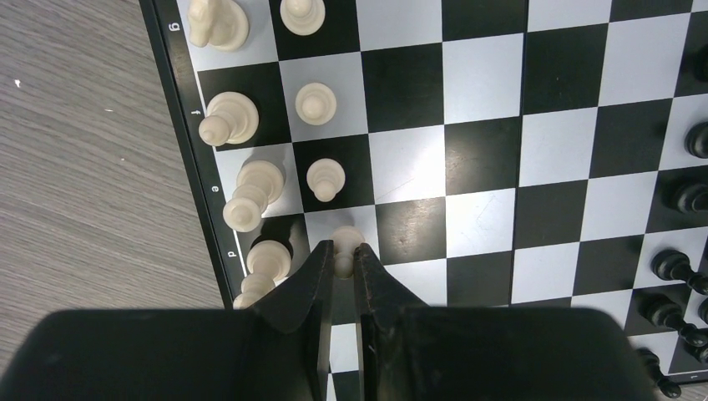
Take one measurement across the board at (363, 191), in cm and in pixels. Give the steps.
True size ≈ 21.2 cm
Endpoints: (193, 191), (665, 191)
Apparent size = 665 - 193 = 472 px
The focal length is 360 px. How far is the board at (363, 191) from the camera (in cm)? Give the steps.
Depth = focal length × true size / apparent size = 360 × 21.2 / 472 = 16.2 cm
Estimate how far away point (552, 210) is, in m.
0.165
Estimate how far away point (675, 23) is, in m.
0.138
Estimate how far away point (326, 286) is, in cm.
10.9
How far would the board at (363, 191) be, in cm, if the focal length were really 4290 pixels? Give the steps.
Depth = focal length × true size / apparent size = 4290 × 21.2 / 472 = 192.7 cm
